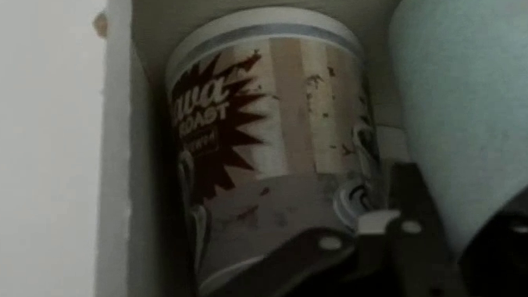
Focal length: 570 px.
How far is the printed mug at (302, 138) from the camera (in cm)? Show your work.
Real size ≈ 7.8 cm
Edge pixels: (176, 160), (373, 127)
Apparent size = √((373 - 176)² + (160 - 127)²) = 200 px
Distance = focal length · real size / apparent size = 570 · 7.8 / 200 = 22.2 cm
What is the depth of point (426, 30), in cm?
19.1
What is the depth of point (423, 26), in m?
0.194
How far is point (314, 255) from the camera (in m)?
0.115
